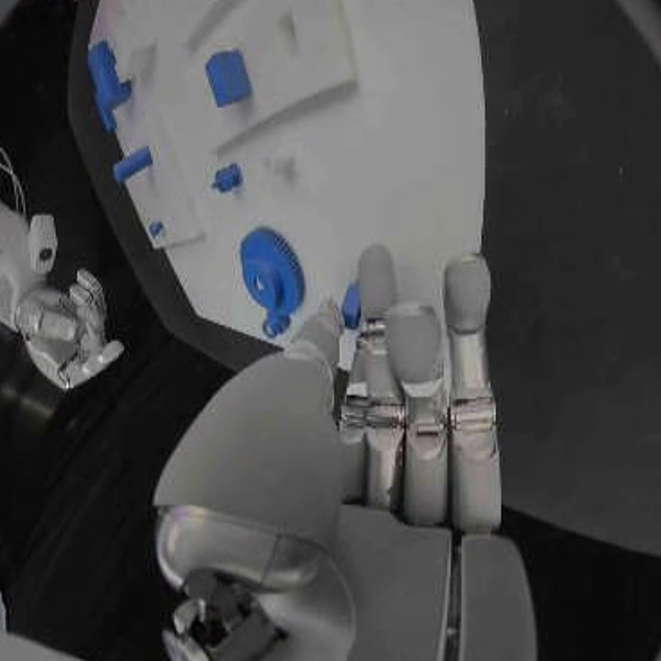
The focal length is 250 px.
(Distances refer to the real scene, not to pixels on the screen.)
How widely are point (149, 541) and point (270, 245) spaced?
2.500ft

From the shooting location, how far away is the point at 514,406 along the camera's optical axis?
0.142 metres

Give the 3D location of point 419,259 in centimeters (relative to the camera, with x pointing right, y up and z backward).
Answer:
(4.8, 3.1, -12.5)

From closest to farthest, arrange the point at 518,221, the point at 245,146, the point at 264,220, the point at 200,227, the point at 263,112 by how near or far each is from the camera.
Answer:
the point at 518,221 < the point at 263,112 < the point at 245,146 < the point at 264,220 < the point at 200,227

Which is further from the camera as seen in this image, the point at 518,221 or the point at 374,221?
the point at 374,221

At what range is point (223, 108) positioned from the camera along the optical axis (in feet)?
0.408

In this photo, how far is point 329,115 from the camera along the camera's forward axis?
0.341 feet

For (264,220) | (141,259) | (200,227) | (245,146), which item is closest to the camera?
(245,146)

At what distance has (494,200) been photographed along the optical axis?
0.092 meters

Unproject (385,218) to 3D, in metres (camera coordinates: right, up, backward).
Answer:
(0.029, 0.048, -0.123)

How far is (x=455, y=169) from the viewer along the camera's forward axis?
0.298 ft

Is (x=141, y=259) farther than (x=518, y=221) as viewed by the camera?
Yes

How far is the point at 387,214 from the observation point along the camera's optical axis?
0.121 meters

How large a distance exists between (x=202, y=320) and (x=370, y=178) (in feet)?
1.225

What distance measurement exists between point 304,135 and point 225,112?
0.060 metres

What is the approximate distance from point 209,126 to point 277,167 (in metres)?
0.071

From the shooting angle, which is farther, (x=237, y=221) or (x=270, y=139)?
(x=237, y=221)

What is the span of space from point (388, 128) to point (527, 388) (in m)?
0.150

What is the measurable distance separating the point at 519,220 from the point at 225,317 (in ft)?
1.038

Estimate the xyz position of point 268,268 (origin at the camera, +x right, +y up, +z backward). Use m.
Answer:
(-0.044, 0.036, -0.170)

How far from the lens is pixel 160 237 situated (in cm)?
24.6

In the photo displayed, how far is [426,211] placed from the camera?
0.358 feet

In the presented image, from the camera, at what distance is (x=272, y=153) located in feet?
0.419
